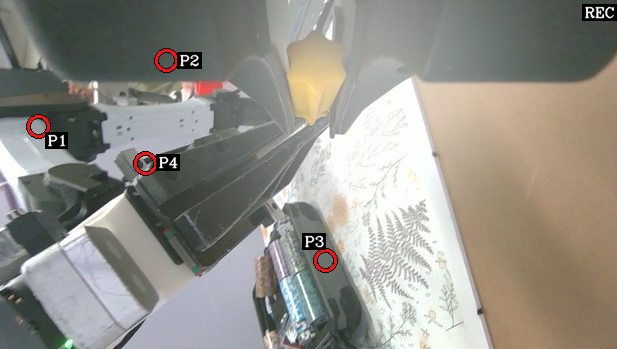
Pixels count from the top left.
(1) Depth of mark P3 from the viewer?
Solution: Estimated at 45 cm.
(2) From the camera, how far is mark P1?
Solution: The depth is 38 cm.
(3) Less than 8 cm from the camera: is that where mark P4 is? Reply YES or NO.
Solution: NO
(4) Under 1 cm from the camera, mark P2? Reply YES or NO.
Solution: NO
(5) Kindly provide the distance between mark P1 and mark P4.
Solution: Estimated: 31 cm.
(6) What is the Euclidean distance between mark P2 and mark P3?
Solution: The distance is about 44 cm.
